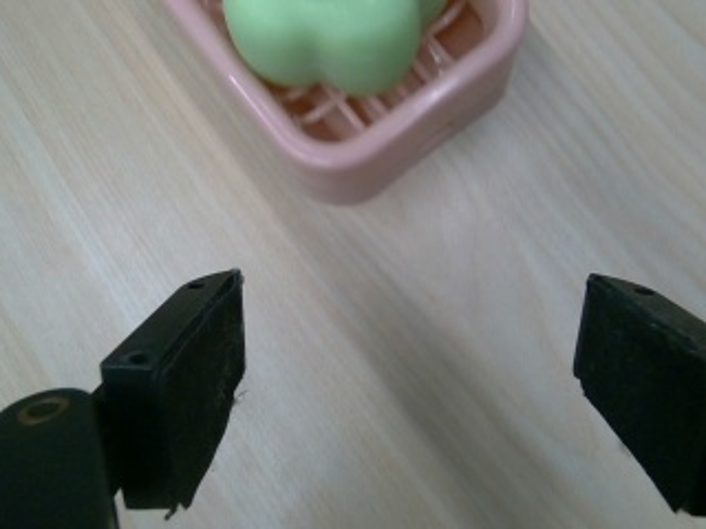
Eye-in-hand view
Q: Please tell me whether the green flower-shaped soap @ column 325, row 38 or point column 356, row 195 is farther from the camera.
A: point column 356, row 195
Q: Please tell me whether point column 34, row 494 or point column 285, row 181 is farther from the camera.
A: point column 285, row 181
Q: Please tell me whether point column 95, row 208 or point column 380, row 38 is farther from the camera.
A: point column 95, row 208
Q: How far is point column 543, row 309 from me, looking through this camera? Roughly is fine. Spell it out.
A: fifteen centimetres
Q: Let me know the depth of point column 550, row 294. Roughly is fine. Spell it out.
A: sixteen centimetres
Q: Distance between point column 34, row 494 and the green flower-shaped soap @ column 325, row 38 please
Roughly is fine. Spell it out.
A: eleven centimetres
